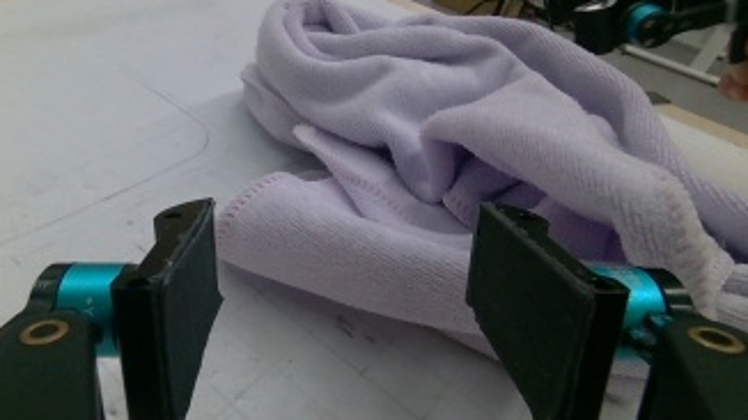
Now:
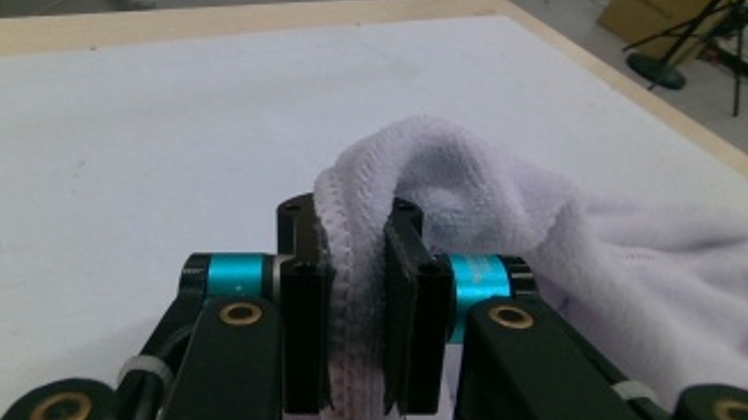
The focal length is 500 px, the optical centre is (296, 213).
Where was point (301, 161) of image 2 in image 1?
[106, 64]
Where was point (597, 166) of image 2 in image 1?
hidden
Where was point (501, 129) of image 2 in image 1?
hidden
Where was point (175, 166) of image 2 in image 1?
out of view
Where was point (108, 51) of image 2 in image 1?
out of view
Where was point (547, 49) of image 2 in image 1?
out of view
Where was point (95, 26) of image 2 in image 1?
out of view
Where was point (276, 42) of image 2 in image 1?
out of view
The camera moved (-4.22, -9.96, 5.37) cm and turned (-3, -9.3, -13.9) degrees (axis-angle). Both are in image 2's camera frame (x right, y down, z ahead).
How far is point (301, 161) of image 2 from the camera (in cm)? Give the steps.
Same point in image 1: (106, 64)
Lens distortion: small
Corrected for the turn = (106, 64) rotated by (3, 9.3, 13.9) degrees = (234, 11)
Shift in y = 11 - 161 = -150 px
Pixels from centre = 11 - 213 = -202 px
Depth = (focal length * move down - pixels from centre * move ahead) / shift = (500 * (-9.96) - (-202) * 5.37) / (-150) = (-4980 - (-1084.74)) / (-150) = -3895.26 / (-150) = 26.0 cm
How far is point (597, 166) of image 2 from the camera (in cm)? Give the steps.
Same point in image 1: hidden, so can't triangulate
Estimated depth: about 32.8 cm
